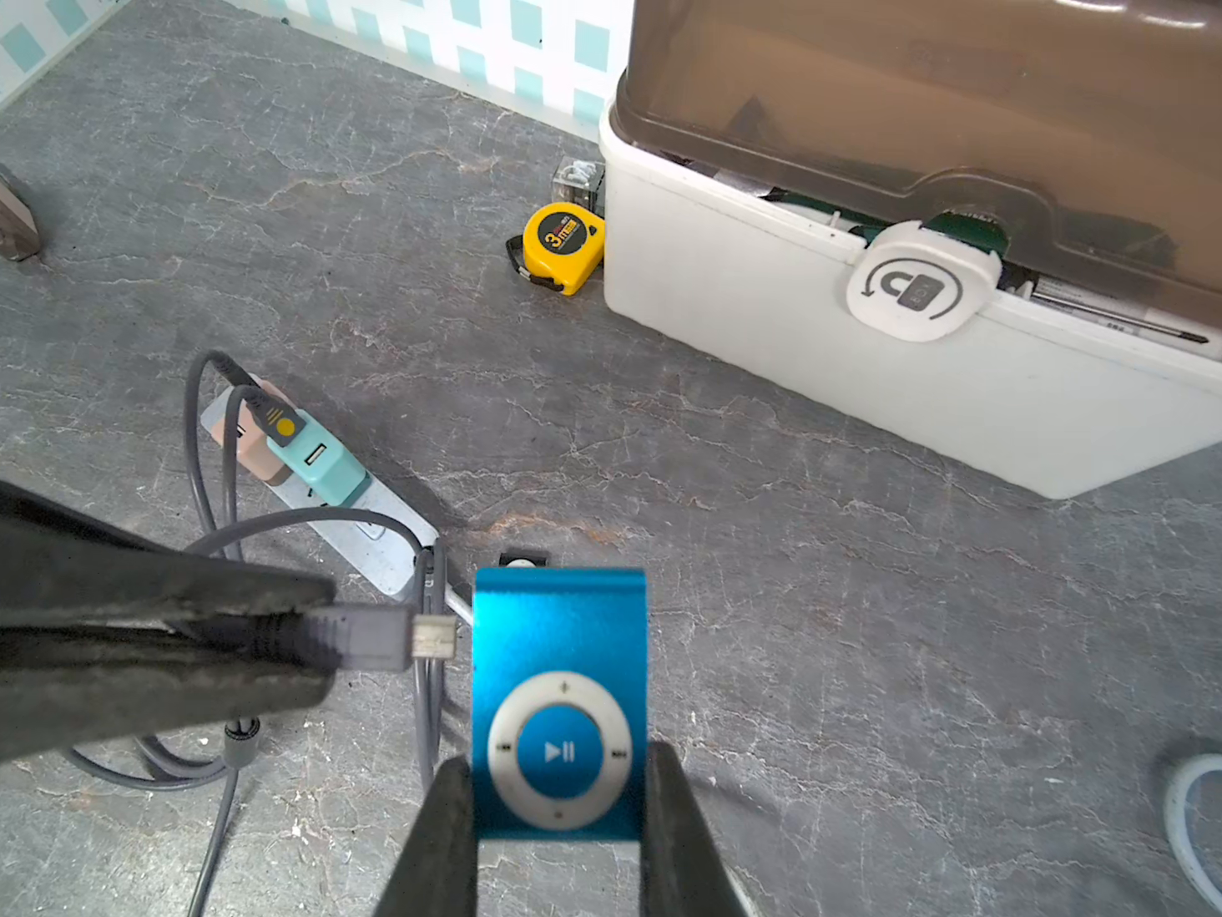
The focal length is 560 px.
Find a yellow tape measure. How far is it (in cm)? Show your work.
Position in the image: (565, 233)
Edges: (530, 280), (588, 210)
Span in the image = √((588 − 530)² + (280 − 210)²) = 91 px
True span ≈ 6.3 cm
Distance = focal length × true span ÷ span in the image = 560 × 6.3 ÷ 91 = 38.8 cm
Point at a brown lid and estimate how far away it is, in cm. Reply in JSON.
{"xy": [1143, 132], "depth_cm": 18.3}
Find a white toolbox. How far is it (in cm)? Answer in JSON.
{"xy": [1066, 403], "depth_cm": 26.7}
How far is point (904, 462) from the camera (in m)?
0.35
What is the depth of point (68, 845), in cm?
29.6
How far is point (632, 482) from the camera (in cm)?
35.6
